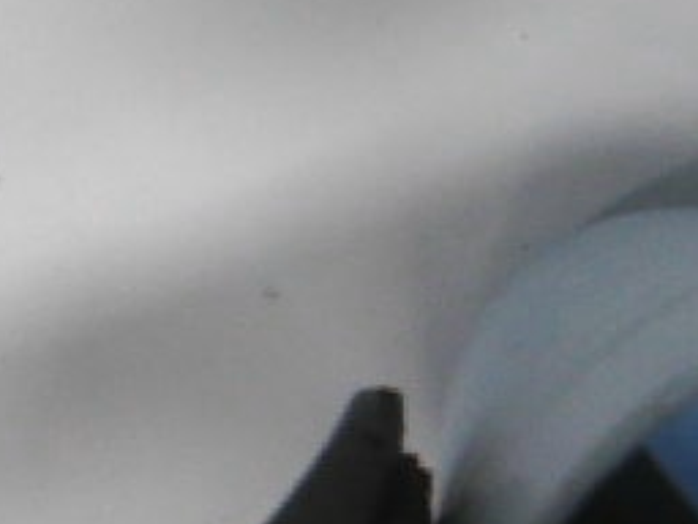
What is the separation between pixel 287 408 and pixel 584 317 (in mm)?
41

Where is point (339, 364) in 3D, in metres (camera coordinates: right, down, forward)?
(-0.001, 0.013, 0.170)

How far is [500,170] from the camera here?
16.4cm

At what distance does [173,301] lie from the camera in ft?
0.555

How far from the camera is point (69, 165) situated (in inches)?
6.55

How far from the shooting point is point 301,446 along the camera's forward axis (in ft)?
0.566

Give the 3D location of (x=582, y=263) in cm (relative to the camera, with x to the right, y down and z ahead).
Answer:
(2.9, 0.0, 16.3)

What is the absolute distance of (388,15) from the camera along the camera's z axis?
161 mm

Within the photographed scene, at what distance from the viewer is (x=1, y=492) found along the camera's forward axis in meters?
0.175

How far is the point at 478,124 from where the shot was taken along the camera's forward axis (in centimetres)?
16.3

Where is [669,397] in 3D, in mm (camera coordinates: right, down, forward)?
(35, 15, 144)

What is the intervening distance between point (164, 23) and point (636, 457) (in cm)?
8.2

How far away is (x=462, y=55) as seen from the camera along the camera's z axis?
16.1cm

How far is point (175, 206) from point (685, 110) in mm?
64

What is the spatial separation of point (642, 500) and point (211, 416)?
81 millimetres

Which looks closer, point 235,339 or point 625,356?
point 625,356

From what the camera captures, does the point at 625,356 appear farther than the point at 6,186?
No

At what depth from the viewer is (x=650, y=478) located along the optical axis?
0.348ft

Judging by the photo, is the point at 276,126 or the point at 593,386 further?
the point at 276,126

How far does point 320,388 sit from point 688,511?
0.251 feet
